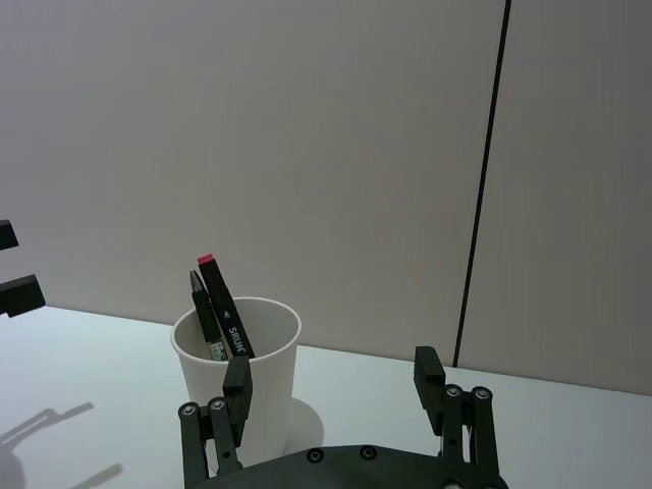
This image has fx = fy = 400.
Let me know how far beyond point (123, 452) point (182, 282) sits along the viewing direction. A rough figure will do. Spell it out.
sixteen centimetres
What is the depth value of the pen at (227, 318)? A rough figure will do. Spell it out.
thirty-one centimetres
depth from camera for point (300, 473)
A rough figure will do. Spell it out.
nine centimetres
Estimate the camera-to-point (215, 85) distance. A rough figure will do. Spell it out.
thirty-nine centimetres
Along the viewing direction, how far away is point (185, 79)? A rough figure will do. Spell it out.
forty centimetres
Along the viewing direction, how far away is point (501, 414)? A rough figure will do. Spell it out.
thirty-eight centimetres
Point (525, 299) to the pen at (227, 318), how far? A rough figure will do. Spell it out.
twenty-nine centimetres
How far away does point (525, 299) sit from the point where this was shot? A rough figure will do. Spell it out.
forty centimetres
